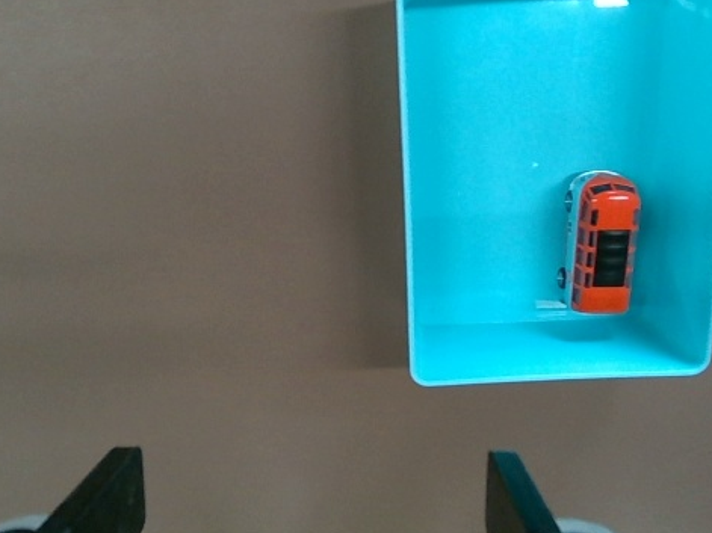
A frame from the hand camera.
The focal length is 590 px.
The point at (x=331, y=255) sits 21.8 in from the camera.
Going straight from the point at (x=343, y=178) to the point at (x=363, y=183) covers 0.7 in.
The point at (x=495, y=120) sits 20.2 in from the camera.
